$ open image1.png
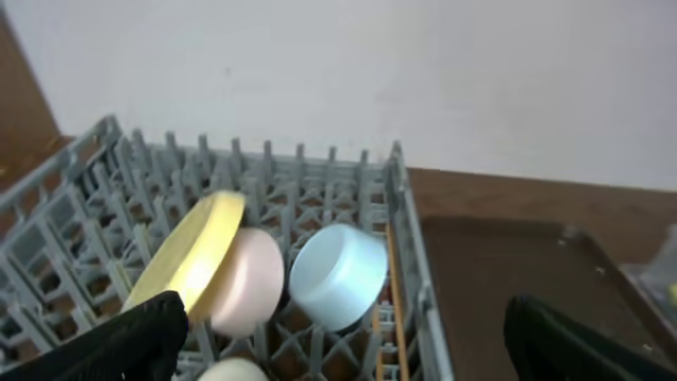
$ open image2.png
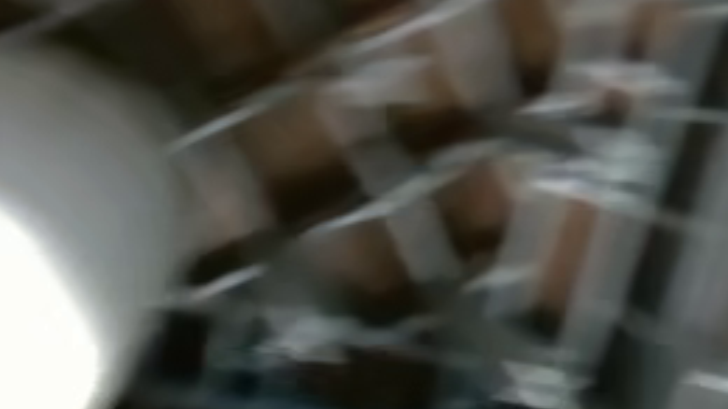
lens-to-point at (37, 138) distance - 18.6 centimeters
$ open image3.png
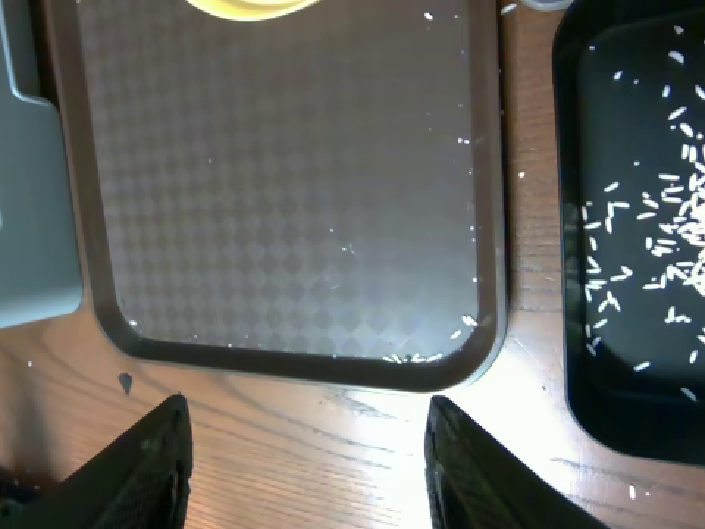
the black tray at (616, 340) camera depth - 23.4 centimeters
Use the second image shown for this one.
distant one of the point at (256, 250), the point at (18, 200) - the point at (256, 250)
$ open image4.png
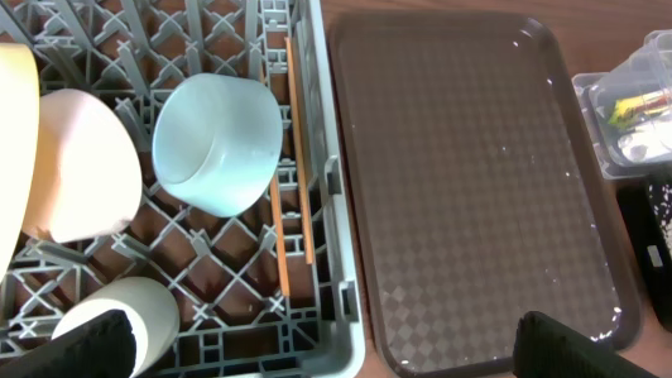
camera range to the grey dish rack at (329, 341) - 34.4 centimeters
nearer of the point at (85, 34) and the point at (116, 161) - the point at (116, 161)
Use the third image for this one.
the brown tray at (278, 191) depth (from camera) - 28.7 centimeters
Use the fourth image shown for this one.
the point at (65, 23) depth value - 39.0 centimeters
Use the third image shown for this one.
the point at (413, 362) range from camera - 27.3 centimeters
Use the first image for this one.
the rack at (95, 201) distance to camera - 51.2 centimeters
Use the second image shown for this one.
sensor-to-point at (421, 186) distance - 26.8 centimeters
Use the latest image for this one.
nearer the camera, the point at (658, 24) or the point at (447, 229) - the point at (447, 229)
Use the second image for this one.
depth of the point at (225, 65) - 25.9 centimeters
